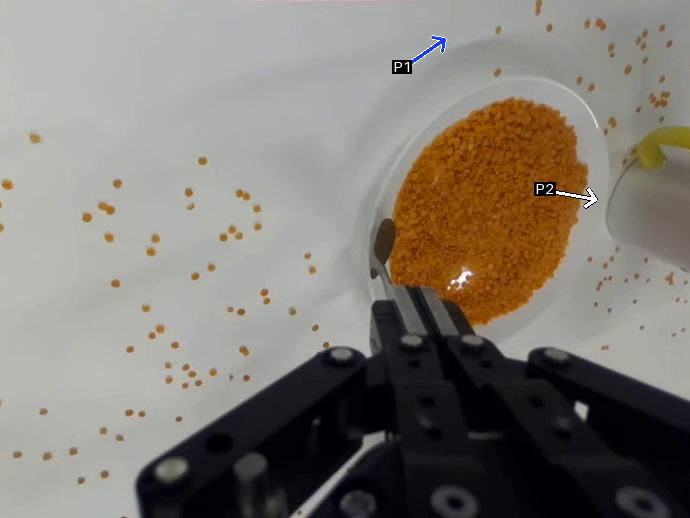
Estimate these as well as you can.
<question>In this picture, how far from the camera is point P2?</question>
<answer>34.6 cm</answer>
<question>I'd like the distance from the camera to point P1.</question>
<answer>27.7 cm</answer>
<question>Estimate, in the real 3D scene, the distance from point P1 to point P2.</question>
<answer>15.7 cm</answer>
